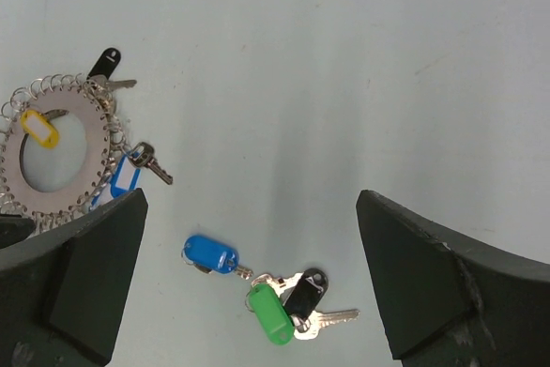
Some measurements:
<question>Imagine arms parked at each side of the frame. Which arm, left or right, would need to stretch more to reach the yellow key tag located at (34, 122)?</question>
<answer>right</answer>
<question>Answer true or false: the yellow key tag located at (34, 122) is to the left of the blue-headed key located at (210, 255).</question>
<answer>true</answer>
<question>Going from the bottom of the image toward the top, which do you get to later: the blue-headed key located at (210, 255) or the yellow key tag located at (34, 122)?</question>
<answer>the yellow key tag</answer>
